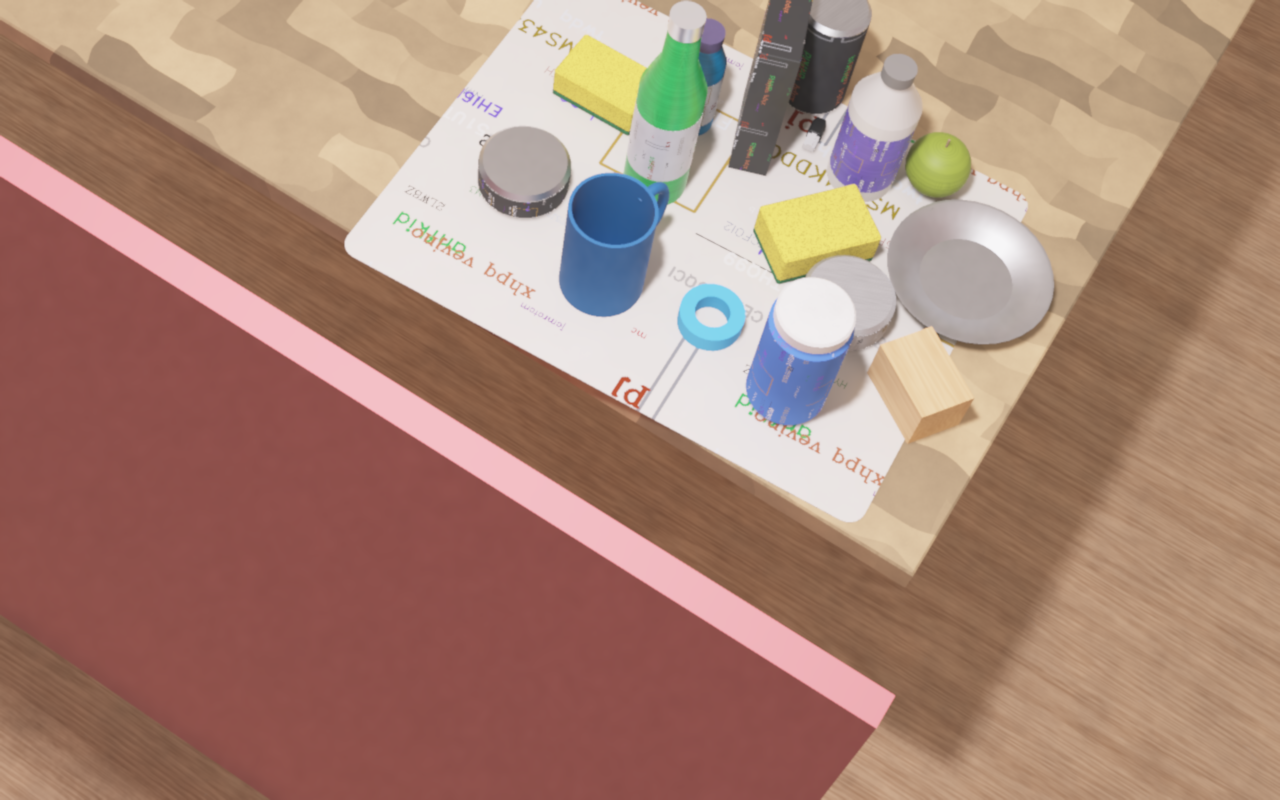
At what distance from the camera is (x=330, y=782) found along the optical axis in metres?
1.64

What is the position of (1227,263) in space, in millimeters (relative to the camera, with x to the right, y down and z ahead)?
(831, -193, 2395)

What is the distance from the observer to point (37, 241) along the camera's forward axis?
0.96 meters

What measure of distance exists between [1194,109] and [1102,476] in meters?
0.66

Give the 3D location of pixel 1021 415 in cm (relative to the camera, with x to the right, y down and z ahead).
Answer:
(50.4, 2.1, 223.8)

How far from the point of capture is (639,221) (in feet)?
4.87

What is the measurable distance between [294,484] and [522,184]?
563 mm

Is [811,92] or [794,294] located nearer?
[794,294]

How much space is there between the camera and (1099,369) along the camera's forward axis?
7.501ft

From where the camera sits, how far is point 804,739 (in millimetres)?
884

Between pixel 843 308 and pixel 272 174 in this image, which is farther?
pixel 272 174

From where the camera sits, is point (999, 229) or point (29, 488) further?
point (999, 229)

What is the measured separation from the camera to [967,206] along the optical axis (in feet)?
5.22

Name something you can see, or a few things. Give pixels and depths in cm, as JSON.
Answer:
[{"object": "block", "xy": [920, 384], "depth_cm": 145.5}]

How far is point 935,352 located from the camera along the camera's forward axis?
1472 mm

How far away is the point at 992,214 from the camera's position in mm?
1591

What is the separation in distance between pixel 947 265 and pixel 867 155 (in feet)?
0.42

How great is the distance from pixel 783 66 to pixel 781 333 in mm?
253
